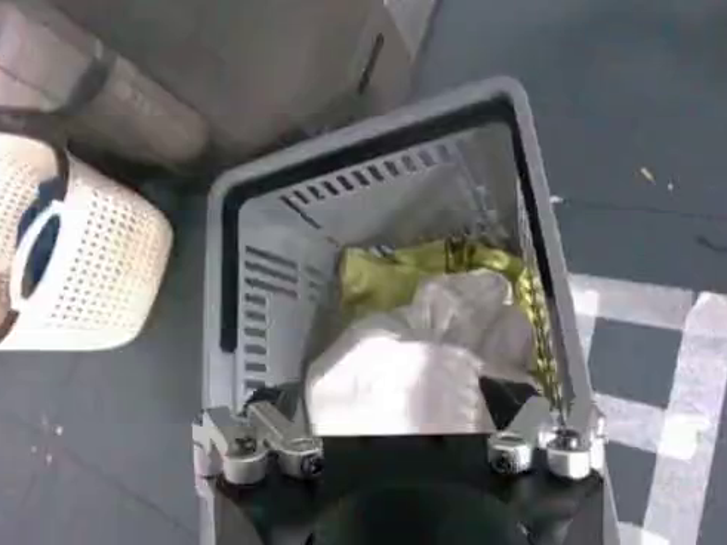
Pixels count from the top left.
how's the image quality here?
it's a bit soft and blurry, with a bright washed-out patch near the bottom middle.
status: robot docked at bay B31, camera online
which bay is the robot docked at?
bay B31
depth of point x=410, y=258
~49.2 cm
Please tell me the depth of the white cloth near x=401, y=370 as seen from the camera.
~39.6 cm
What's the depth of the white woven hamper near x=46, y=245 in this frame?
~54.6 cm
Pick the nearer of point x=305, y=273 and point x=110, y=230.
point x=305, y=273
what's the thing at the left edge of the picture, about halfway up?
a white basket with small holes
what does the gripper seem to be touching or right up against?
some white fabric
